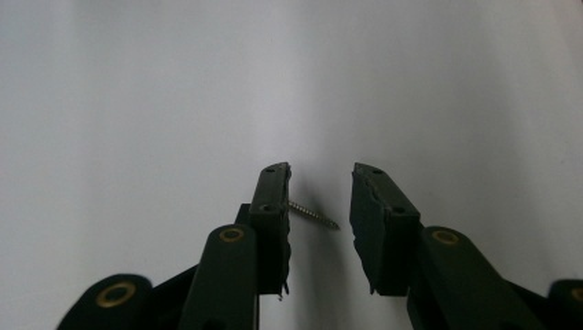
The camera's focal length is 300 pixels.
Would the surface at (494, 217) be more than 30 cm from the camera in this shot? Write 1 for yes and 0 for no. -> 0
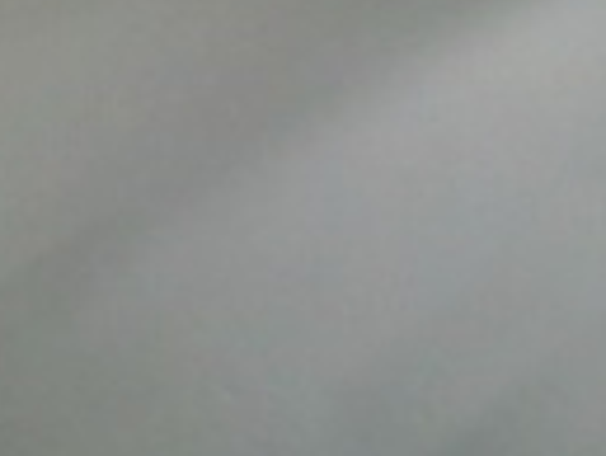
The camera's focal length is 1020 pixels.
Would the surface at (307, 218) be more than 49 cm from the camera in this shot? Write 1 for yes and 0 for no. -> 0
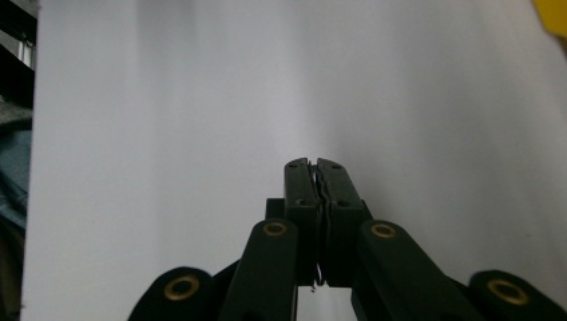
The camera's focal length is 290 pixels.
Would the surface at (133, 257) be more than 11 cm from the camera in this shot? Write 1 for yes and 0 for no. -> 1
